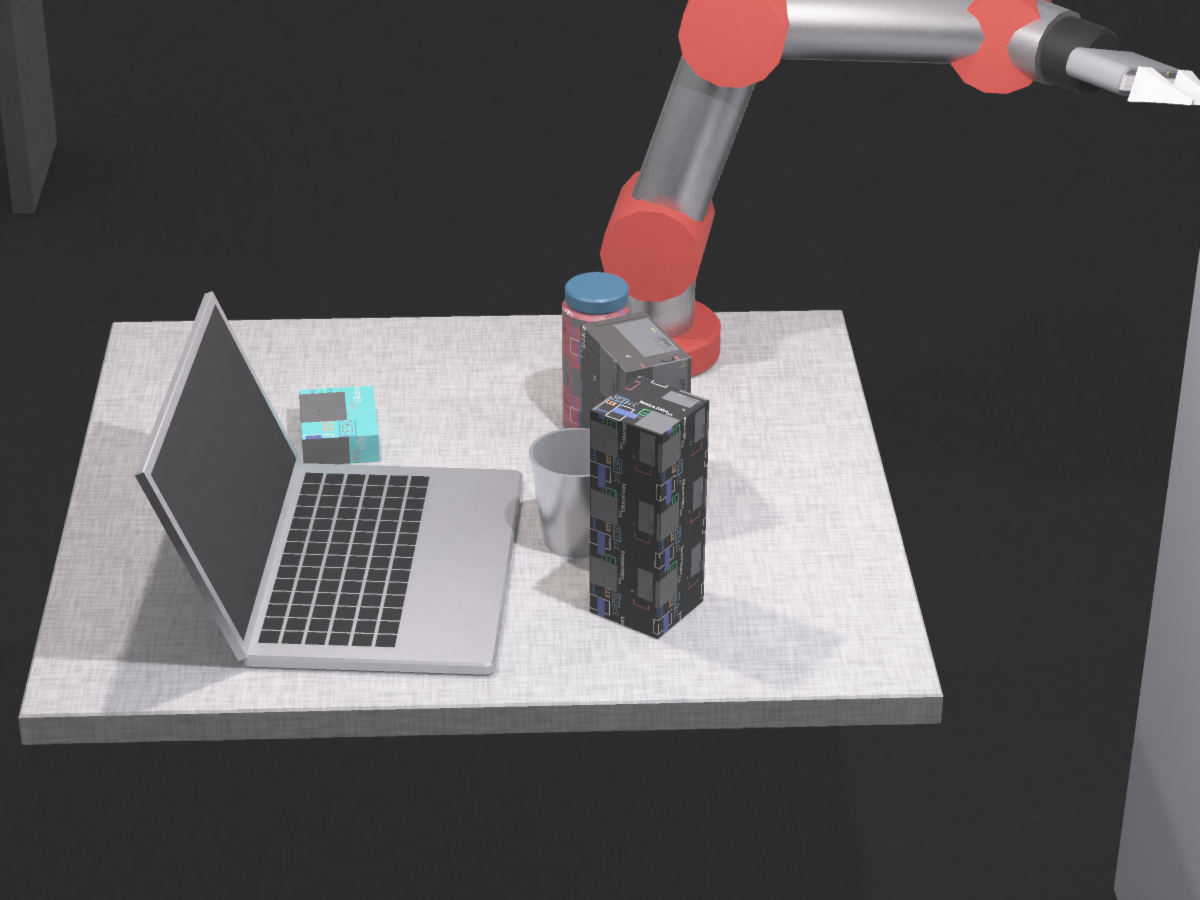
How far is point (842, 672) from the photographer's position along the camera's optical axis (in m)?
2.138

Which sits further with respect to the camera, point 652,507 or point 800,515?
point 800,515

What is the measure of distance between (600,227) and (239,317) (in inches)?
26.48

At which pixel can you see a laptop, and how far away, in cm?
[322, 532], 228.9 cm

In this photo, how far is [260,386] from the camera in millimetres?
2349

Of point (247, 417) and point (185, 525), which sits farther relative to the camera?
point (247, 417)

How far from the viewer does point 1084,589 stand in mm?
3631

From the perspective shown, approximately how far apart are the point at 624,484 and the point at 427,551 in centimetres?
22.8

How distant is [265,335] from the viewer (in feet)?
8.600

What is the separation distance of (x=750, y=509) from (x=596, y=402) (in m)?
0.170

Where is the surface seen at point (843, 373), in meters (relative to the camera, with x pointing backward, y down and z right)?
(-2.561, -0.074, 0.235)

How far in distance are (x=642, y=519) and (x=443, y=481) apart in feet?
0.966

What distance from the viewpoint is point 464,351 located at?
259.5cm

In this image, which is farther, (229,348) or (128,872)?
(128,872)

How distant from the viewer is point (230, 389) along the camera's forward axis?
2276 mm

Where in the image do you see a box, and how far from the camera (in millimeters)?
(339, 425), 2413 millimeters

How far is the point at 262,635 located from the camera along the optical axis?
2156mm

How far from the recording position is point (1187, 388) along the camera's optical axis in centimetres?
272.6

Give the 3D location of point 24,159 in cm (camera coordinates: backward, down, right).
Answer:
(-456.0, -49.8, -98.7)
